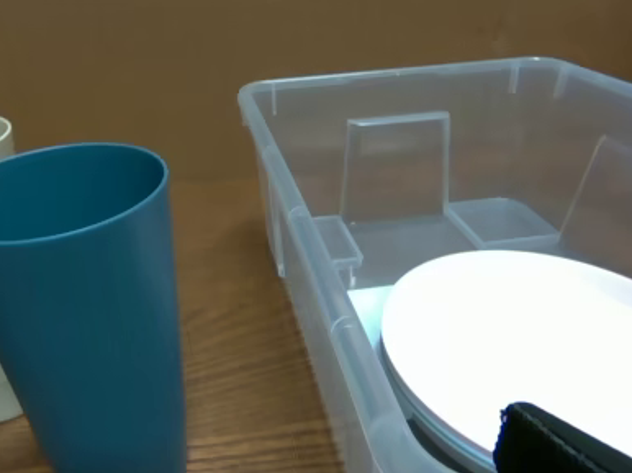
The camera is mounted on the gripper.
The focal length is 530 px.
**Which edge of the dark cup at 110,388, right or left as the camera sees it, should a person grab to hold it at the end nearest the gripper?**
right

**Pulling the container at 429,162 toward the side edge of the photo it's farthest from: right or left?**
left

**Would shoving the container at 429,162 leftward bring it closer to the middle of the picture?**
yes

